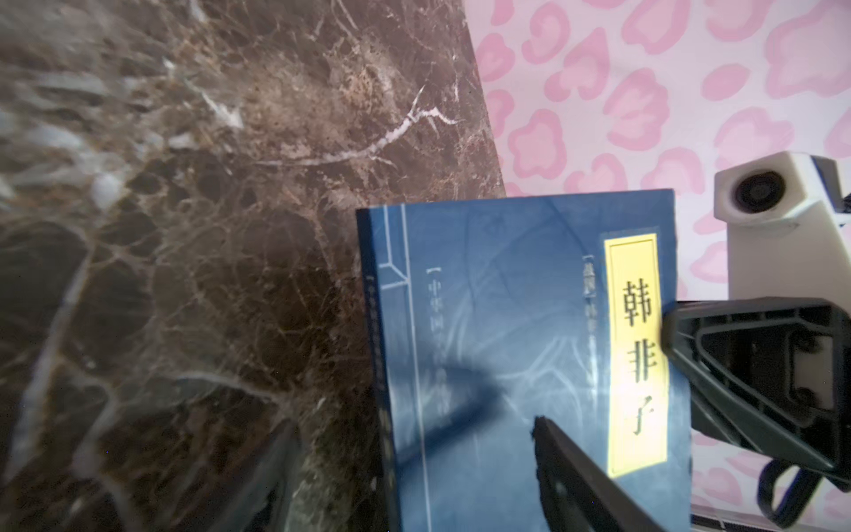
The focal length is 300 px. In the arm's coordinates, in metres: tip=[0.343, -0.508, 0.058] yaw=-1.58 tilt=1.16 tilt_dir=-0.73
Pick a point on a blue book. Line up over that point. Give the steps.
Blue book: at (506, 322)
Going straight down, the gripper lands at: (412, 437)
Offset right in the picture ≈ 0.012 m
Offset up in the picture ≈ 0.033 m
Picture right, in the arm's axes = (cos(yaw), sin(yaw)) = (cos(-1.58), sin(-1.58)) = (-0.009, -1.000)
Picture up, in the arm's axes = (-sin(yaw), cos(yaw)) = (1.000, -0.009)
Move = offset right × picture right + offset up × picture up = 0.012 × (-0.009, -1.000) + 0.033 × (1.000, -0.009) = (0.033, -0.012) m
Goal = tip + move = (0.343, -0.508) + (0.033, -0.012) = (0.376, -0.520) m
Length of the move = √(0.033² + (-0.012)²) = 0.035 m
Lined up to begin with (within 0.02 m)? 0.035 ≥ 0.02, so no
